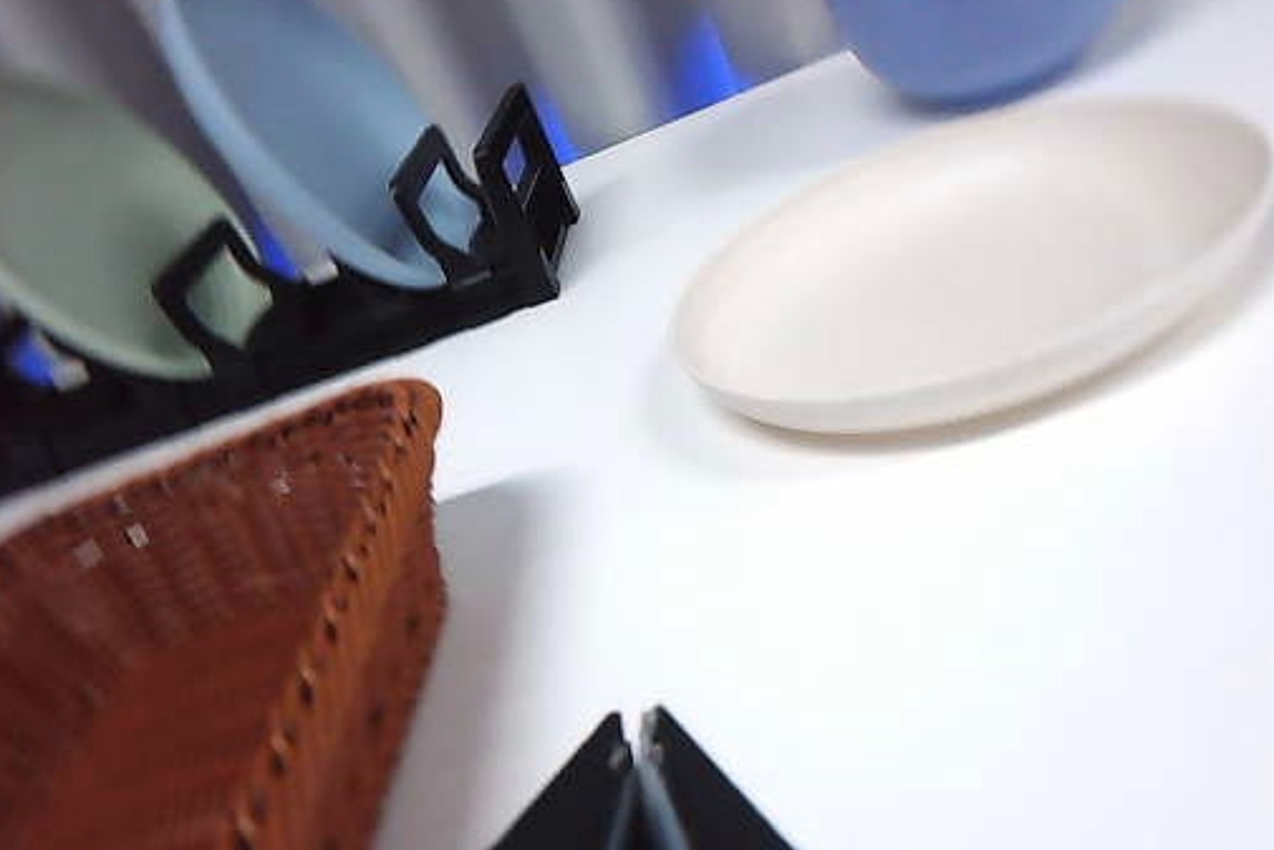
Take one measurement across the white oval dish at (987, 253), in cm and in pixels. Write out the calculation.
Real size: about 19.3 cm
Opposite edges: (674, 344), (1272, 195)
Size in pixels = sqrt((1272 - 674)^2 + (344 - 195)^2) = 616 px
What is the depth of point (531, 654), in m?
0.344
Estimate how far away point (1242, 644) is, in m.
0.245
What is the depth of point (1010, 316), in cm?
37.9
